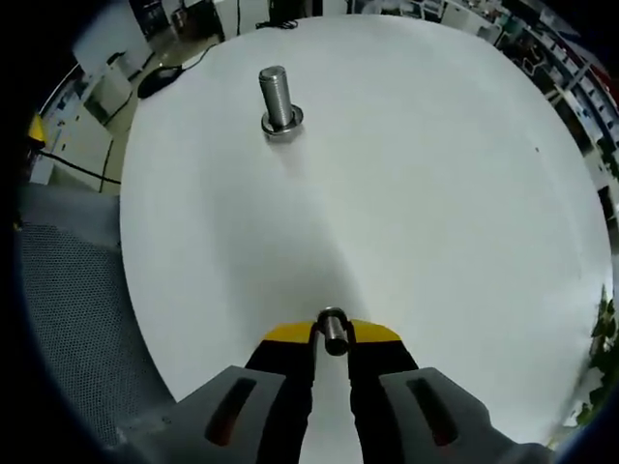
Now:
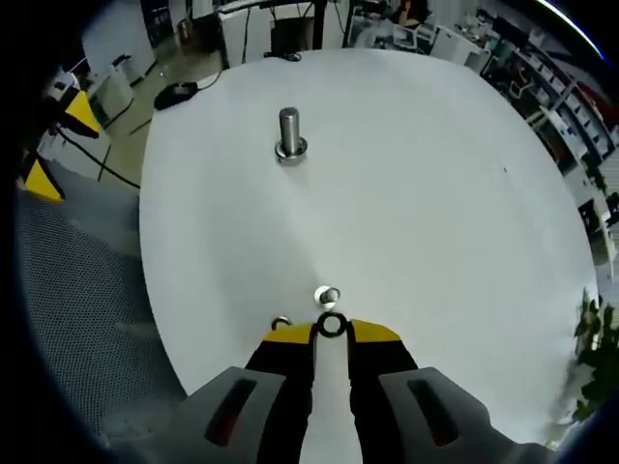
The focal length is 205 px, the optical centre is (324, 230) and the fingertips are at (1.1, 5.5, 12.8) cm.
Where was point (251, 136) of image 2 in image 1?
[240, 114]
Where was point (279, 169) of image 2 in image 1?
[268, 148]
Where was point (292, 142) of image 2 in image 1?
[282, 111]
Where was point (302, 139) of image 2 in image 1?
[295, 107]
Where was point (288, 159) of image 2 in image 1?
[279, 133]
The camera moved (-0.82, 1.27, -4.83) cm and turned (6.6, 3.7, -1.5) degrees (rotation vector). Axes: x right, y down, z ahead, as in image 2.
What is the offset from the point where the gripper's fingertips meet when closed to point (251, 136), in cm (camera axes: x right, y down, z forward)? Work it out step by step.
In image 1: (240, 114)
Lens distortion: too large to triangulate
Depth by eye ≈ 24.0 cm
Right of the camera ≈ -9.7 cm
Down from the camera ≈ -12.6 cm
From the fingertips = (right, down, depth) − fingertips = (-9.7, -12.6, 24.0) − (1.1, 5.5, 12.8) = (-10.8, -18.1, 11.2) cm
Would closing now pinch that exact spot? no
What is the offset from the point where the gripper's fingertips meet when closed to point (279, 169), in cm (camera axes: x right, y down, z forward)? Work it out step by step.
In image 1: (268, 148)
Lens distortion: small
Corrected for the turn = (268, 148) rotated by (-6.6, -3.7, 1.5) degrees = (258, 171)
Disparity in x = 258 − 279 = -21 px
Pixels from centre = 258 − 324 = -66 px
Depth = (focal length × move right − pixels from centre × move ahead) ÷ disparity = (205 × (-0.82) − (-66) × (-4.83)) ÷ (-21) = (-168.1 − 318.78) ÷ (-21) = -486.88 ÷ (-21) = 23.2 cm
Right of the camera ≈ -5.4 cm
Down from the camera ≈ -7.3 cm
From the fingertips = (right, down, depth) − fingertips = (-5.4, -7.3, 23.2) − (1.1, 5.5, 12.8) = (-6.5, -12.8, 10.4) cm
Would closing now pinch that exact spot? no
